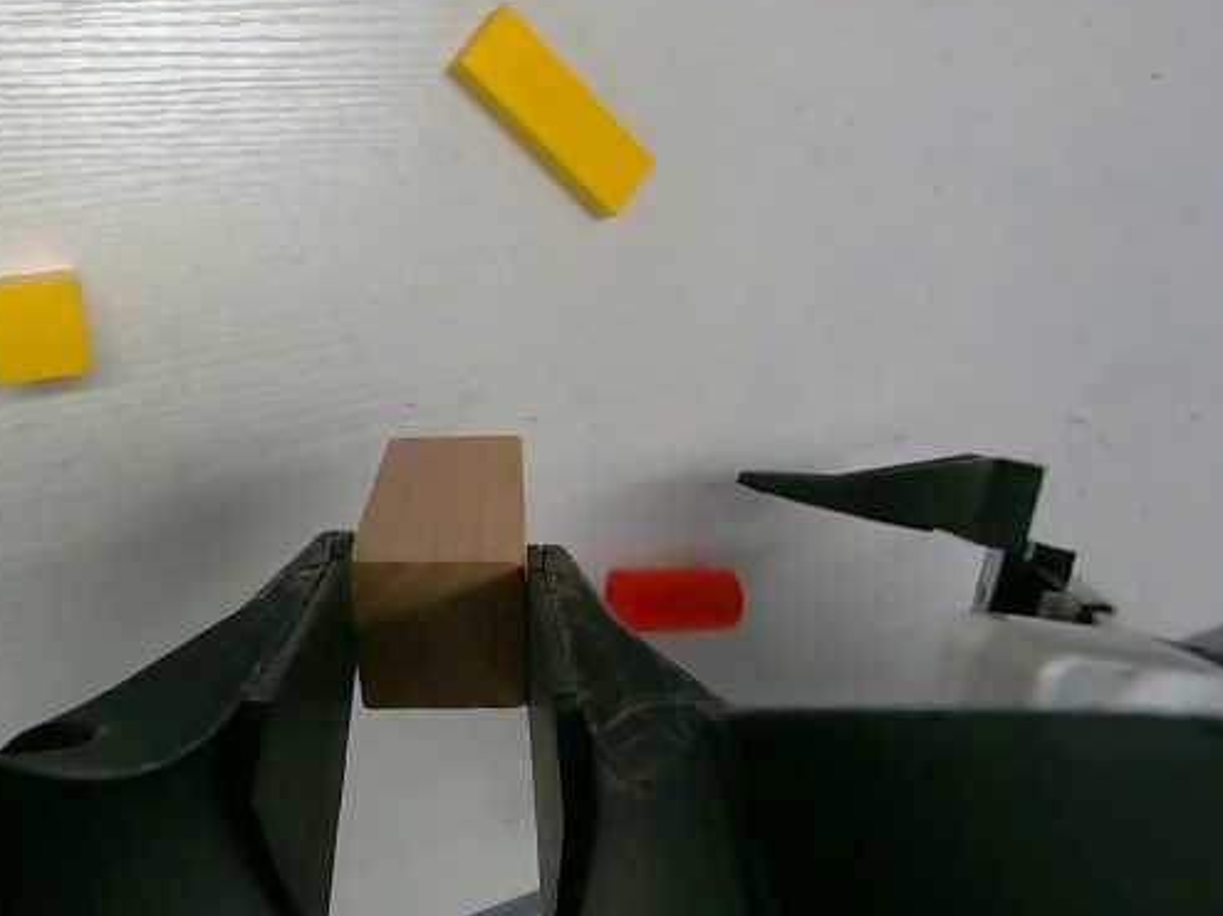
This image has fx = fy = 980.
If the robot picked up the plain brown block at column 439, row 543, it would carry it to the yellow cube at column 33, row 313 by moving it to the left in the frame.
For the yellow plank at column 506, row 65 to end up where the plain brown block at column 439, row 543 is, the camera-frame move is 14 mm to the left, 138 mm down and 180 mm back.
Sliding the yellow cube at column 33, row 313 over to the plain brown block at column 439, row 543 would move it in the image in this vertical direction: down.
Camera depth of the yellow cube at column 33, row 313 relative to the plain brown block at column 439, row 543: farther.
